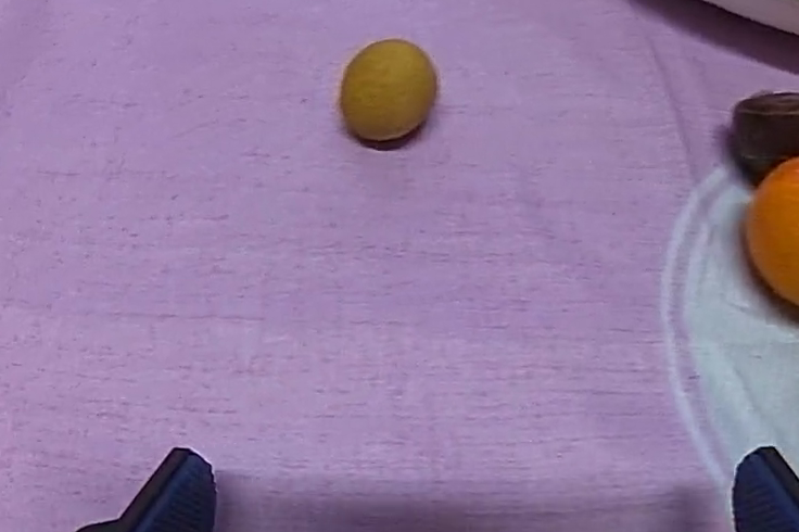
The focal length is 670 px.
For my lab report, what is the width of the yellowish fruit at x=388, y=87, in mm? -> 25
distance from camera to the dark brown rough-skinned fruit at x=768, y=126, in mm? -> 171
